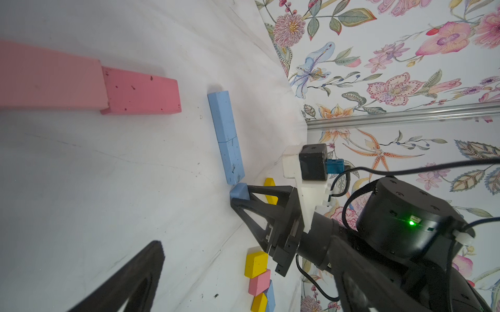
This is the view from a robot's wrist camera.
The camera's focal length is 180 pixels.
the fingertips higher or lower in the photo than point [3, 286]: higher
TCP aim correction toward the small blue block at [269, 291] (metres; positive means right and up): +0.043, -0.295
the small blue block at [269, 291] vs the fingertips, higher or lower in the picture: lower
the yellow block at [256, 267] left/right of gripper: right
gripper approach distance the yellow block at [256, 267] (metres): 0.119
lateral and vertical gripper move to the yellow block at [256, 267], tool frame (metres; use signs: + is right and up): +0.014, -0.208
